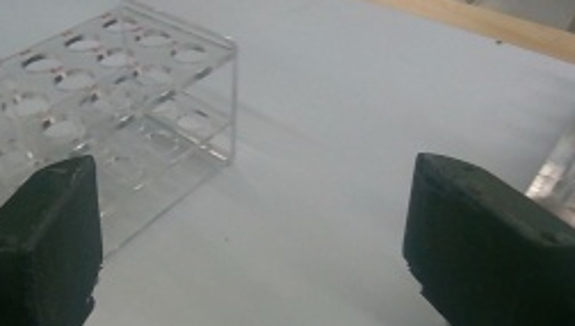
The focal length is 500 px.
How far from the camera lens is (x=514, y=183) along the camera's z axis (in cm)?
28.4

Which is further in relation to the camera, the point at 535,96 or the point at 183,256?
the point at 535,96

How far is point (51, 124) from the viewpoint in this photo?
0.19m

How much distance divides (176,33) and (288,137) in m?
0.09

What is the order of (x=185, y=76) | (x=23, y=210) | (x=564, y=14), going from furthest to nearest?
(x=564, y=14), (x=185, y=76), (x=23, y=210)

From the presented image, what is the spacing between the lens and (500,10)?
2153 mm

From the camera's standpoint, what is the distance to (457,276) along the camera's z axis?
8.1cm

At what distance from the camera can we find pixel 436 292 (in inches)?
3.39

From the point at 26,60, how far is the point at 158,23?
0.07 metres

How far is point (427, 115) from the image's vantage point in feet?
1.08

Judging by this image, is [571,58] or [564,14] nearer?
[571,58]

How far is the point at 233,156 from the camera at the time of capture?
0.906ft

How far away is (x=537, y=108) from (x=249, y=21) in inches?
8.52

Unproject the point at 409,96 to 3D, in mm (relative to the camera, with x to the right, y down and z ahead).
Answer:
(78, -43, 342)

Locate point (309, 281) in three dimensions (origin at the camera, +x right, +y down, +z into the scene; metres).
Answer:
(0.009, 0.053, 0.223)

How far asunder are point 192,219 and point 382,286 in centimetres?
9.5

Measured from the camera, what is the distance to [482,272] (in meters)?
0.07
